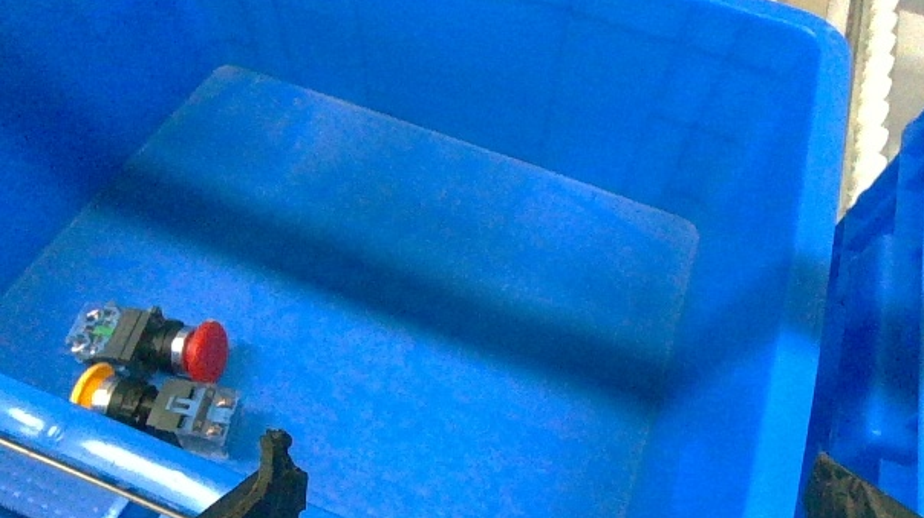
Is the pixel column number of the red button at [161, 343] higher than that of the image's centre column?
No
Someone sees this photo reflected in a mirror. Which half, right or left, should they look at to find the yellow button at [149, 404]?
Right
